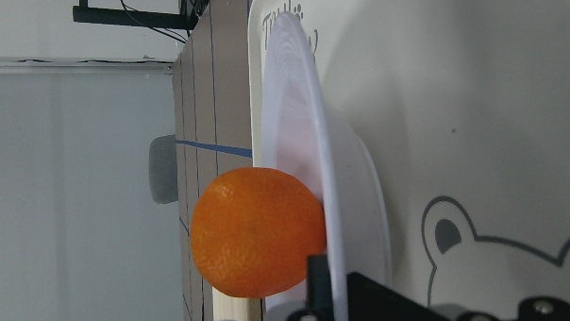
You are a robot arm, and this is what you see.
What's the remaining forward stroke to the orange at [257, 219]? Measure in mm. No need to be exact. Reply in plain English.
Depth-wise, along the approach, the orange at [257, 219] lies in front of the fingers by 54 millimeters.
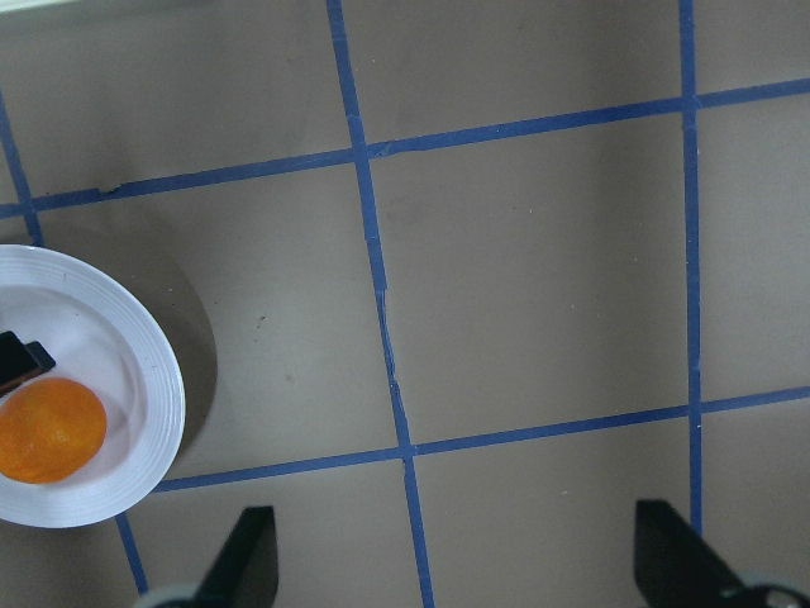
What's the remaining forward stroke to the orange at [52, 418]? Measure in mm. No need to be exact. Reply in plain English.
Depth-wise, along the approach, the orange at [52, 418] lies in front of the fingers by 239 millimeters.
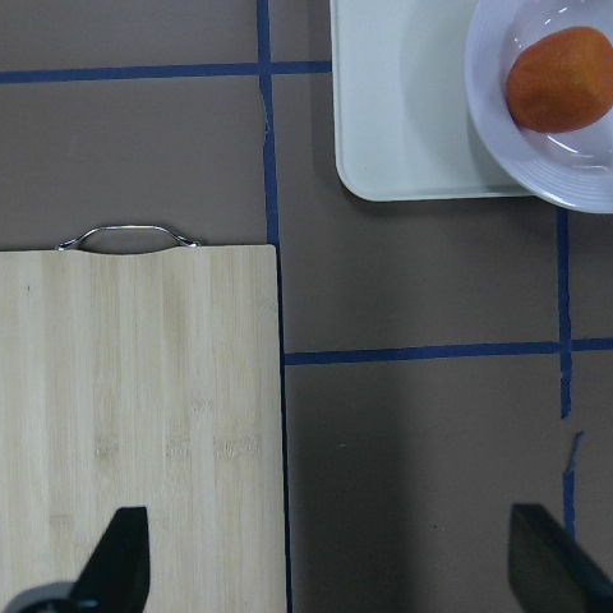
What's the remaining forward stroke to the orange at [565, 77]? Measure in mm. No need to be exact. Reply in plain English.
Depth-wise, along the approach, the orange at [565, 77] lies in front of the fingers by 278 millimeters.
